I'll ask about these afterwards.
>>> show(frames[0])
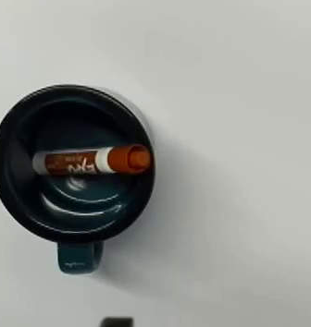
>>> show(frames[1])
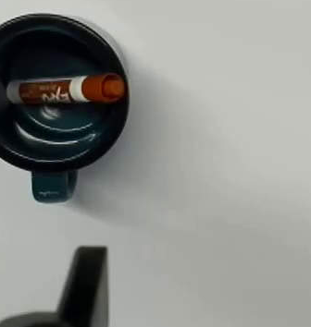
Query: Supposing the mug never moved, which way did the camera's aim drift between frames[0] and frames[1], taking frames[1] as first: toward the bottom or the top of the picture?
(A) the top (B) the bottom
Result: A
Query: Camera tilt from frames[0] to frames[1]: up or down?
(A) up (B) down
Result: B
